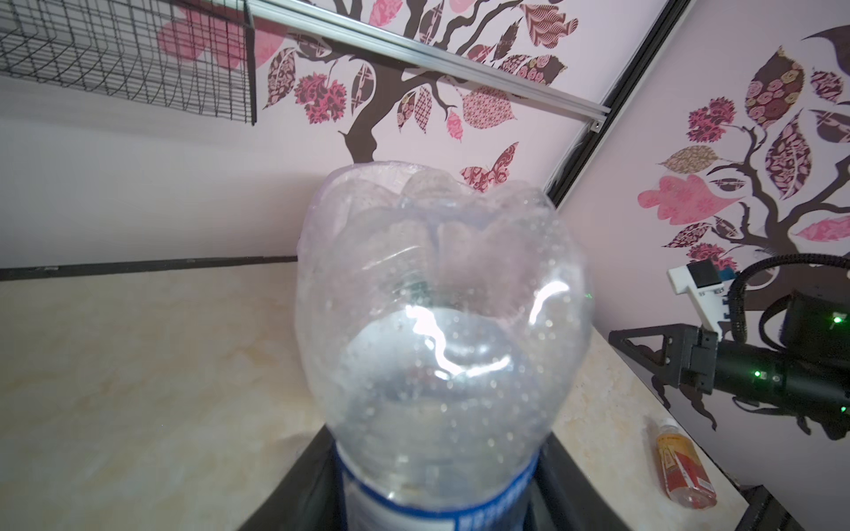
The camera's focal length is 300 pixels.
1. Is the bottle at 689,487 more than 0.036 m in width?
yes
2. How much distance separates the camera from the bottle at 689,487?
49.4 cm
